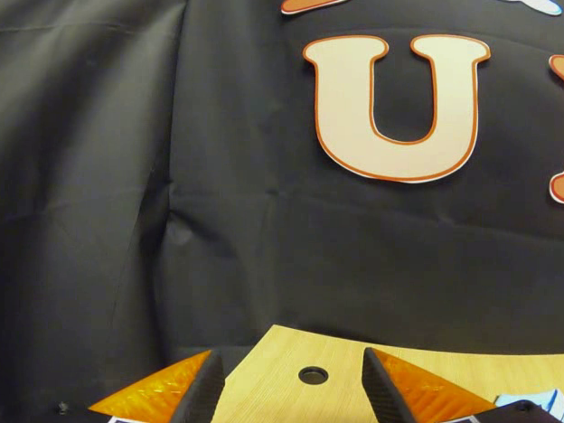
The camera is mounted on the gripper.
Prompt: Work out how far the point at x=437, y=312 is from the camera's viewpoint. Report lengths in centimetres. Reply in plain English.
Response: From the viewpoint of this photo, the point at x=437, y=312 is 47.0 centimetres away.

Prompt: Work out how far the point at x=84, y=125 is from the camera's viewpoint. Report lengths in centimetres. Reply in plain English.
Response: From the viewpoint of this photo, the point at x=84, y=125 is 40.4 centimetres away.

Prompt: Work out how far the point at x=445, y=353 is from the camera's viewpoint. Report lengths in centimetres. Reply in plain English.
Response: From the viewpoint of this photo, the point at x=445, y=353 is 47.8 centimetres away.

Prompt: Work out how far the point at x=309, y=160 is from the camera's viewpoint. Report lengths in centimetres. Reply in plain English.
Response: From the viewpoint of this photo, the point at x=309, y=160 is 53.7 centimetres away.

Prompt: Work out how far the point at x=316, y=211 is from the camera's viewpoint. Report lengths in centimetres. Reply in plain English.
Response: From the viewpoint of this photo, the point at x=316, y=211 is 54.3 centimetres away.

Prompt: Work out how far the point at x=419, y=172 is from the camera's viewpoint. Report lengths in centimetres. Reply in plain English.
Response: From the viewpoint of this photo, the point at x=419, y=172 is 43.8 centimetres away.

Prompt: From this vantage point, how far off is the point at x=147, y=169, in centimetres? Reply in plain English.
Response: From the lens, the point at x=147, y=169 is about 48.8 centimetres away.

